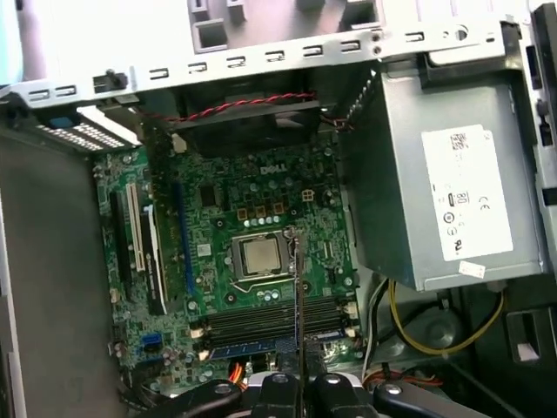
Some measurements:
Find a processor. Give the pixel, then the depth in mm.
x=262, y=254, 340 mm
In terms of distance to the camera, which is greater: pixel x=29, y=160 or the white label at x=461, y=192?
Pixel x=29, y=160.
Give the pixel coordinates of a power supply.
x=409, y=114
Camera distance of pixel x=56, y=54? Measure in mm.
368 mm.
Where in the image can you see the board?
x=218, y=219
